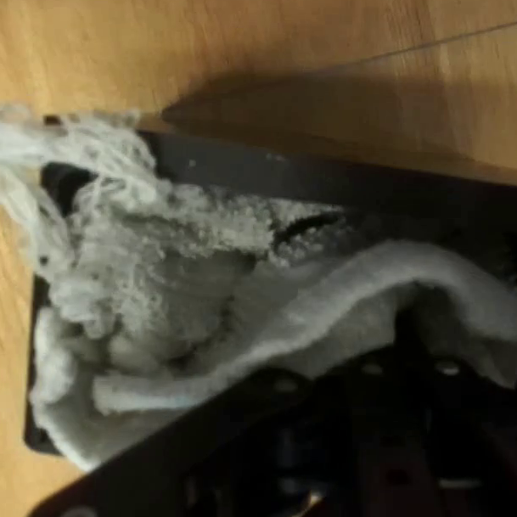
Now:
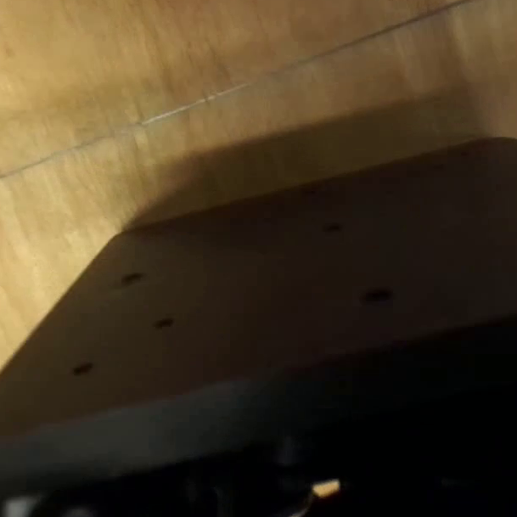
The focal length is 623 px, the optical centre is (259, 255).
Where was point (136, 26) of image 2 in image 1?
[188, 28]
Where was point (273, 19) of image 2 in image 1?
[297, 36]
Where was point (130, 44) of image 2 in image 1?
[181, 42]
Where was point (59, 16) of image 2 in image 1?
[129, 13]
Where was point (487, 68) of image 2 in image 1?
[464, 94]
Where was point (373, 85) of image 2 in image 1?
[370, 97]
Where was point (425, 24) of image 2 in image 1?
[417, 53]
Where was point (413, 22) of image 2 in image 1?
[408, 51]
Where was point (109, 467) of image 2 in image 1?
on the gripper
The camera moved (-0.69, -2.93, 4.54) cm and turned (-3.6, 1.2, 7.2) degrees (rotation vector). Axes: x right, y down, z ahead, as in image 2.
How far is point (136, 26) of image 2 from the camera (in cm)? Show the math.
Same point in image 1: (188, 28)
Lens distortion: small
Corrected for the turn = (188, 28) rotated by (3.6, -1.2, -7.2) degrees = (142, -6)
Disparity in y = -6 - 26 = -32 px
Pixels from centre = -6 - 255 = -261 px
Depth = (focal length * move down - pixels from centre * move ahead) / disparity = (623 * (-2.93) - (-261) * 4.54) / (-32) = (-1825.39 - (-1184.94)) / (-32) = -640.45 / (-32) = 20.0 cm
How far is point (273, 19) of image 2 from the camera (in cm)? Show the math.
Same point in image 1: (297, 36)
Lens distortion: small
Corrected for the turn = (297, 36) rotated by (3.6, -1.2, -7.2) degrees = (254, -11)
Disparity in y = -11 - 19 = -30 px
Pixels from centre = -11 - 255 = -266 px
Depth = (focal length * move down - pixels from centre * move ahead) / disparity = (623 * (-2.93) - (-266) * 4.54) / (-30) = (-1825.39 - (-1207.64)) / (-30) = -617.75 / (-30) = 20.6 cm
